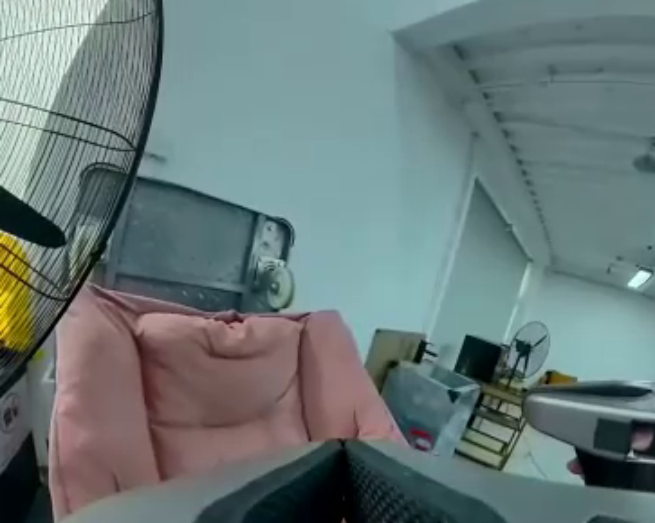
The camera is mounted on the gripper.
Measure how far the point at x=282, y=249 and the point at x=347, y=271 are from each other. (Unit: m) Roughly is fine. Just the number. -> 0.59
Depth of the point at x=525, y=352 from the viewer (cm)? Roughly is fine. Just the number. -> 316
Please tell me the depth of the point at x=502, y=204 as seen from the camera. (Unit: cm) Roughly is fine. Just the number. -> 306
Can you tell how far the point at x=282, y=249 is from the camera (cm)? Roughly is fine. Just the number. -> 99
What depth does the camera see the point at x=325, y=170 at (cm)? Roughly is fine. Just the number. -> 130
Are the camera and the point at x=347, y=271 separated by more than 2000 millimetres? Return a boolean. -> False
